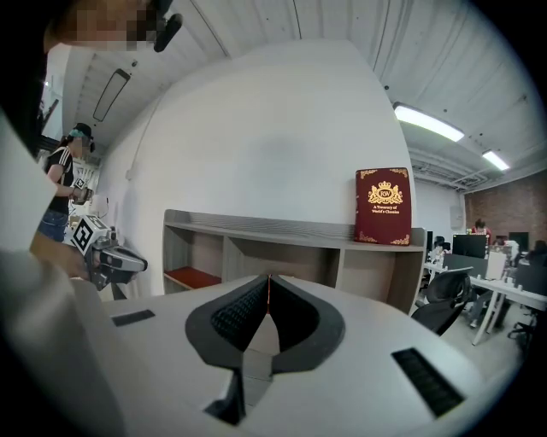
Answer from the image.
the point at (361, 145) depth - 0.400 metres.
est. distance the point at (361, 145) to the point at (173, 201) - 0.922 metres.
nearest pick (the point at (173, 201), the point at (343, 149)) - The point at (343, 149).
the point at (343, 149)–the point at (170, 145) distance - 1.009 metres.
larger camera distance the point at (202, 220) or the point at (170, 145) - The point at (170, 145).
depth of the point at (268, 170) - 0.480 metres.
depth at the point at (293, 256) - 0.434 metres.
